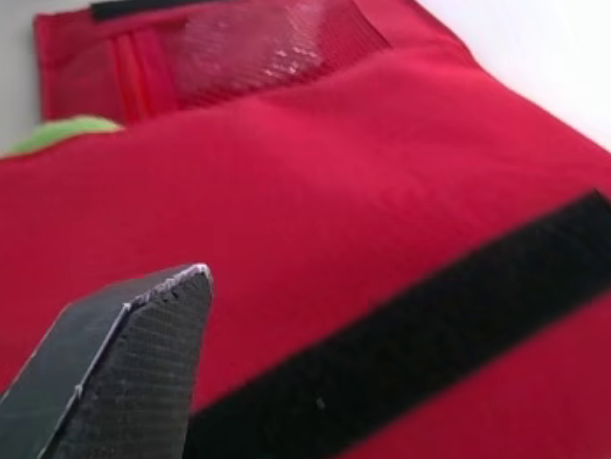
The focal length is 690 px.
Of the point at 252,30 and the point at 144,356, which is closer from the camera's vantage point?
the point at 144,356

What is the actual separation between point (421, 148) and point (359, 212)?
0.108 feet

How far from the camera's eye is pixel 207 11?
34.1 cm

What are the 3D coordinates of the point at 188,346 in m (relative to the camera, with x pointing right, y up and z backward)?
(-0.016, -0.016, -0.093)

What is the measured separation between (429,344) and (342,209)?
0.142 ft

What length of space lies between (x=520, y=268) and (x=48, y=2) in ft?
1.01

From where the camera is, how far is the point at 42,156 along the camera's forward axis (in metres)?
0.20

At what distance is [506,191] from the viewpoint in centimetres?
17.3

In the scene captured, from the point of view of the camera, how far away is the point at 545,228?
16.2cm

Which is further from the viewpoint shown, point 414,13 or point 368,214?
point 414,13

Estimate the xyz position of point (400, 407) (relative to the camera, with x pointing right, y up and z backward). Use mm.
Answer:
(19, -36, -137)

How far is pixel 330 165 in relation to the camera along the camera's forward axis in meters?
0.19

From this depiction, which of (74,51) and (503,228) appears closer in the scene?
(503,228)

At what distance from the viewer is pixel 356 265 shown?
0.16 m

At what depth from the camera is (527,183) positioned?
174 mm

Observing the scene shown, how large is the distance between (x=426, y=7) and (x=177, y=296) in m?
0.29

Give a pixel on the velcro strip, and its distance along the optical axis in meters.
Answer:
(403, 338), 0.148 meters

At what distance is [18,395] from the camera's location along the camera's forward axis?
6.7 centimetres
